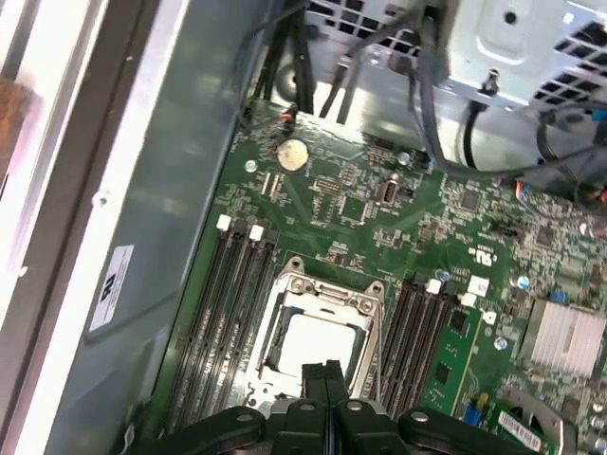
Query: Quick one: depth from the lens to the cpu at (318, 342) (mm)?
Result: 237
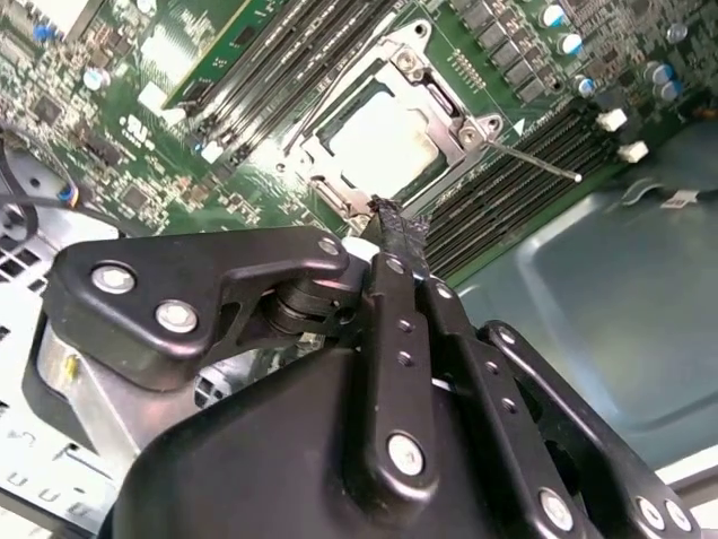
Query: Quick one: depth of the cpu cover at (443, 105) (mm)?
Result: 210
